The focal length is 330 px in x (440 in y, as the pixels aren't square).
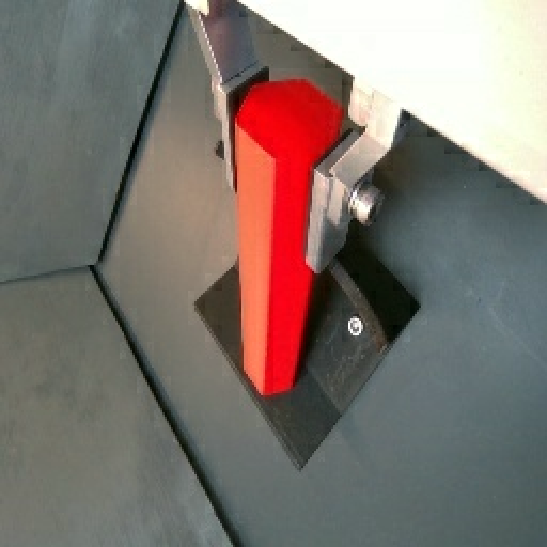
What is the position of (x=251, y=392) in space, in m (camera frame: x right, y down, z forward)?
(-0.011, 0.063, 0.234)

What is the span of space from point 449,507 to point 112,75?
0.37m

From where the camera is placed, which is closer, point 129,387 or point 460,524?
point 460,524

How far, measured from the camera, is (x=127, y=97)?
0.31 metres

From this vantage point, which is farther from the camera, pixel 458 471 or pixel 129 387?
pixel 129 387

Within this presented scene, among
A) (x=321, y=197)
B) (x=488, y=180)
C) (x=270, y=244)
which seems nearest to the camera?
(x=321, y=197)

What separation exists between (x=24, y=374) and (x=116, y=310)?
0.10 metres

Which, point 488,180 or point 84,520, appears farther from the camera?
point 84,520

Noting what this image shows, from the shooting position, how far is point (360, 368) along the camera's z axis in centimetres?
22.0

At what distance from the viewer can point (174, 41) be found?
0.986 ft

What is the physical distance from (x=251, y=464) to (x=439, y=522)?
0.15 metres

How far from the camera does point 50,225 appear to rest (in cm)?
36.5

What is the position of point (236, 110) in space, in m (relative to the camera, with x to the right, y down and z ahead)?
(-0.012, -0.049, 0.132)

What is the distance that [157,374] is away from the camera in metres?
0.35

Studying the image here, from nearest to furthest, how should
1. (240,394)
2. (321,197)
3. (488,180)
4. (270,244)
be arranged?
(321,197) < (270,244) < (488,180) < (240,394)

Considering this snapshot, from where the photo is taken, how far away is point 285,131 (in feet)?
0.38

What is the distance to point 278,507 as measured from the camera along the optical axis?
27.4 cm

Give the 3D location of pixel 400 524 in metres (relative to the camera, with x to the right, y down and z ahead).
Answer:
(0.089, 0.125, 0.220)

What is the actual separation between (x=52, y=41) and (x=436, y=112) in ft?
1.13

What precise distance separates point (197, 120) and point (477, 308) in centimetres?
23.8

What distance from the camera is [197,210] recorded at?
30.0 centimetres

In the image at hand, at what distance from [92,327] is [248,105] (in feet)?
1.06

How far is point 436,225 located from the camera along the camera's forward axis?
0.641 ft
